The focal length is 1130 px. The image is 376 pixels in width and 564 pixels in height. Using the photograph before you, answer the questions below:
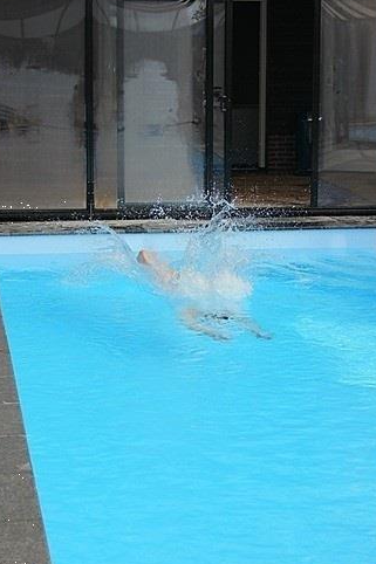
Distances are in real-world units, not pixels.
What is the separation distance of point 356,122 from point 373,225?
113 centimetres

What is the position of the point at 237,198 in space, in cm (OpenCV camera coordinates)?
(49, -84, 1133)

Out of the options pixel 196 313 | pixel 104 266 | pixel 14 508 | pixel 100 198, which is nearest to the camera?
pixel 14 508

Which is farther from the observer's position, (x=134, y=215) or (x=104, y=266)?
(x=134, y=215)

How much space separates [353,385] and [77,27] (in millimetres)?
5329

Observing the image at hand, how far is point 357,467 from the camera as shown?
4.08m

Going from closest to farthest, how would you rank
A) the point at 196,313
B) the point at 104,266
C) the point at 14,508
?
the point at 14,508, the point at 196,313, the point at 104,266

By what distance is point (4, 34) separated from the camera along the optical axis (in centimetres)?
949

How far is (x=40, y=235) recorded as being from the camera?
29.2 ft

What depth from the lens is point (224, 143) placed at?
395 inches

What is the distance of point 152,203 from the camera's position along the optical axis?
9.97 metres

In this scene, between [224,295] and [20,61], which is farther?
[20,61]

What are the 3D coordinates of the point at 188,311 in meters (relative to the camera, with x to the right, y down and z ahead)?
(0.00, 0.18, 6.71)

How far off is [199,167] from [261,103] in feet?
19.1

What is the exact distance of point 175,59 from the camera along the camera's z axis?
32.1 feet

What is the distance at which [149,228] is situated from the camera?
30.0 ft

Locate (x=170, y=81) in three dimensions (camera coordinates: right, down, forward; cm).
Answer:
(-15, -175, 982)

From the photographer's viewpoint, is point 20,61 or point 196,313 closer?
point 196,313

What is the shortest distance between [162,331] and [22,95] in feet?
13.1

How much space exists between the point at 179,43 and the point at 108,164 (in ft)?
3.97

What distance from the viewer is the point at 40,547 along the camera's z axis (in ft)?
8.57

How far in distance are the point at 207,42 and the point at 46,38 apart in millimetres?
1390

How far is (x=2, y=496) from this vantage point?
2946 millimetres
